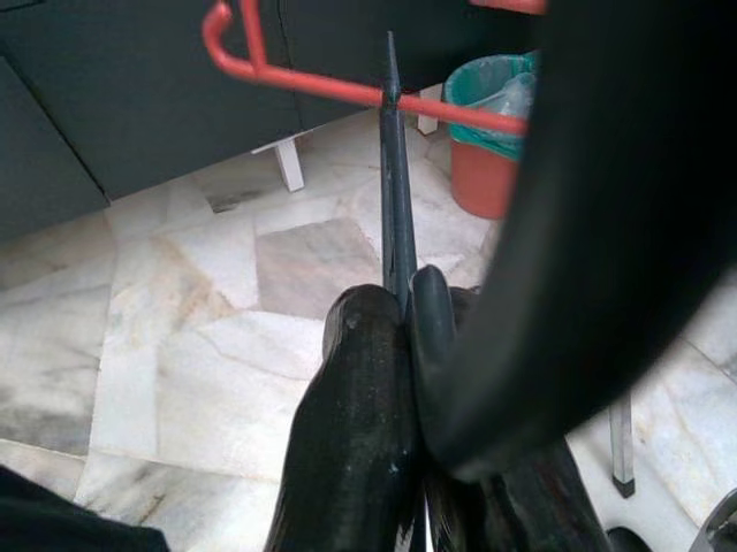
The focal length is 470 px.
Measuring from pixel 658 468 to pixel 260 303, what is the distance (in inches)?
29.65

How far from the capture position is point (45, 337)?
36.54 inches

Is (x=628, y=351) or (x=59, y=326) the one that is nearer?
(x=628, y=351)

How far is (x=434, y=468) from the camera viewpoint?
6.6cm

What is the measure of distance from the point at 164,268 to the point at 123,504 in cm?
46.3

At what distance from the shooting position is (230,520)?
2.395 feet

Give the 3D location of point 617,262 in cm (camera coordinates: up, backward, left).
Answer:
(0.1, -4.7, -2.4)

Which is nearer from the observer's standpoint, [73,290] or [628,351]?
[628,351]

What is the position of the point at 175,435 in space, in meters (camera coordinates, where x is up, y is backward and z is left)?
(-0.275, -0.809, 0.339)

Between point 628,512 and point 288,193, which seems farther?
point 288,193

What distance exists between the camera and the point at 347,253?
1009 millimetres

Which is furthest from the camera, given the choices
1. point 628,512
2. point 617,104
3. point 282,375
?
point 282,375

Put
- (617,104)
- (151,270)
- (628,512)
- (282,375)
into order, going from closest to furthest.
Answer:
(617,104)
(628,512)
(282,375)
(151,270)

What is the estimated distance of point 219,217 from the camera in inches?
42.45

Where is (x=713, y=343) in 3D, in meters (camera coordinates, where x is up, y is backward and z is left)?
(-0.123, -0.862, -0.629)

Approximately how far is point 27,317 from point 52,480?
1.162 feet

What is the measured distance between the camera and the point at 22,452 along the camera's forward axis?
806mm

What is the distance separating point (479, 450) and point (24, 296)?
1.186 m

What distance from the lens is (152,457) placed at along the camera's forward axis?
791 millimetres

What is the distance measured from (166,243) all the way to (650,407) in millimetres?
1010

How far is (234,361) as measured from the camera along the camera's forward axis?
2.893 feet

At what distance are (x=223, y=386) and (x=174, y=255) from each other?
341mm

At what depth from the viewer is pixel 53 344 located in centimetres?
91.8
